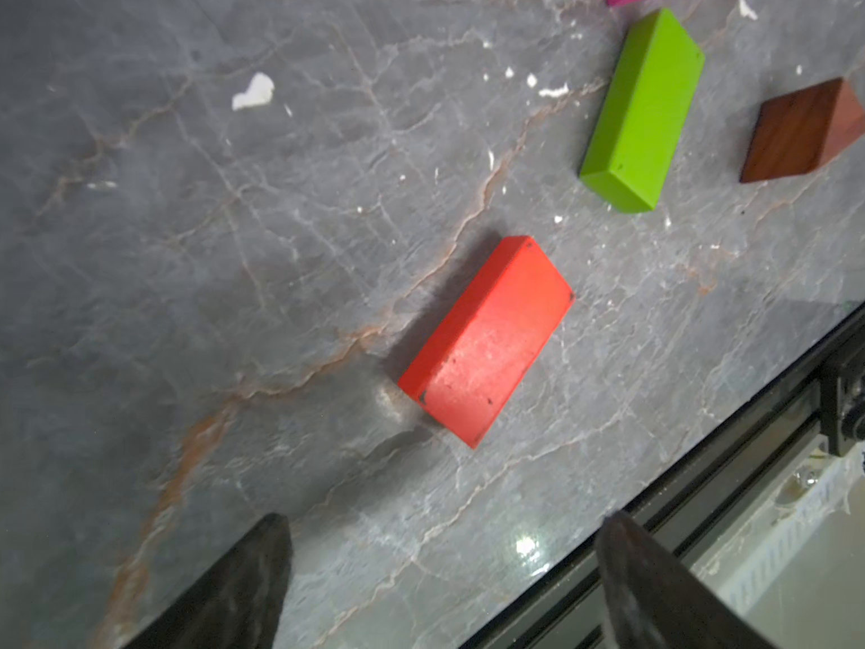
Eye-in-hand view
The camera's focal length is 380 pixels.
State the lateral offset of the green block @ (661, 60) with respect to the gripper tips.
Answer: 8 centimeters to the right
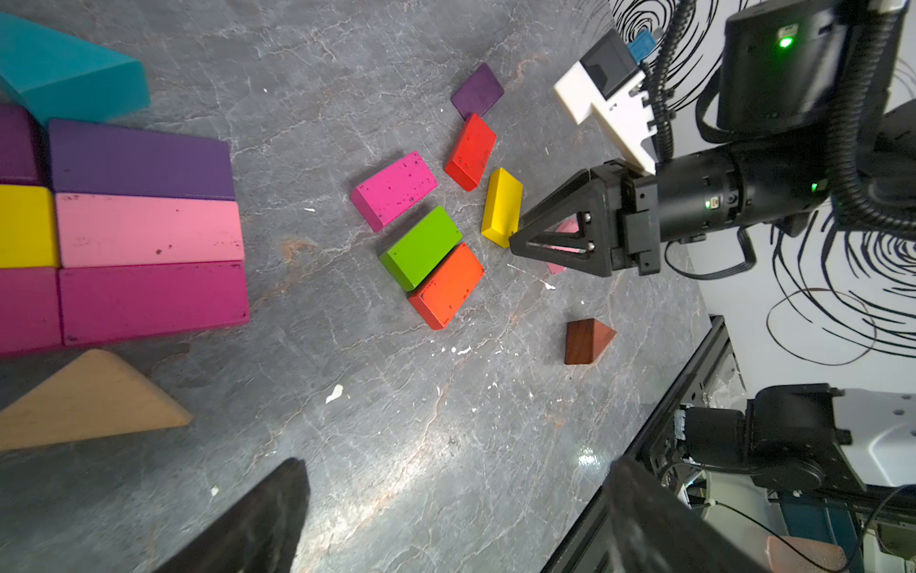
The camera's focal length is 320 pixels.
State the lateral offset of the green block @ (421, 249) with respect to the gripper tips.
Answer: 2 centimeters to the left
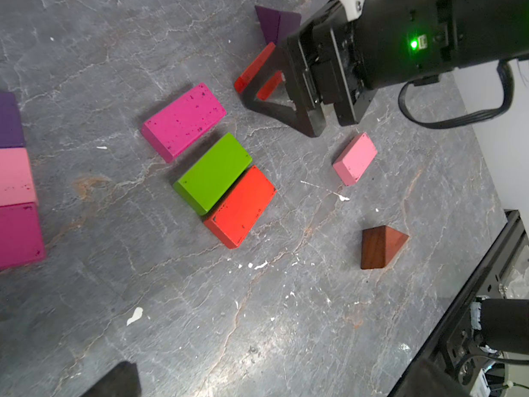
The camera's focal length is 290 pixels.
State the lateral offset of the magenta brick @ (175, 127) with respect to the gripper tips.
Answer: 7 centimeters to the left
